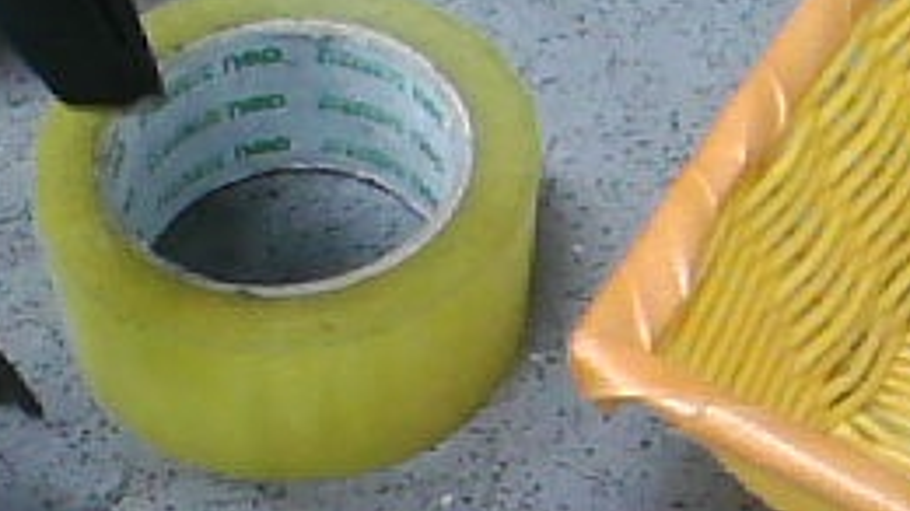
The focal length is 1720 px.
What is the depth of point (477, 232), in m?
0.353
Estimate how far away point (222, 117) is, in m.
0.413
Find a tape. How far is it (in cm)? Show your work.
Pixel: (341, 376)
Endpoints: (40, 229), (533, 229)
Size in the image = 533 - 40 = 493 px
True size: about 10.3 cm
Distance = focal length * true size / size in the image = 1720 * 10.3 / 493 = 35.9 cm
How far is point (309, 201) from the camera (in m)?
0.428
